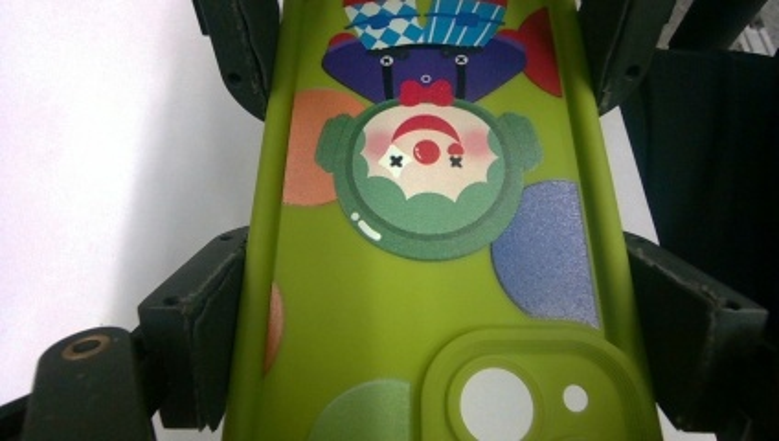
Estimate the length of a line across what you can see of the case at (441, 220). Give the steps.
Physical size ≈ 6.7 cm
Opposite edges: (252, 220), (620, 220)
Apparent size = 620 − 252 = 368 px
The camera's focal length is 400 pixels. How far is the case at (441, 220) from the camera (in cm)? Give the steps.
Depth = focal length × physical size ÷ apparent size = 400 × 6.7 ÷ 368 = 7.3 cm
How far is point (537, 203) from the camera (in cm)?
7.9
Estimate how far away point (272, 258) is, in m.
0.071
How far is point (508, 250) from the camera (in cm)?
7.7
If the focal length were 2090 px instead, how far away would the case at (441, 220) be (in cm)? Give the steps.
Depth = focal length × physical size ÷ apparent size = 2090 × 6.7 ÷ 368 = 38.1 cm
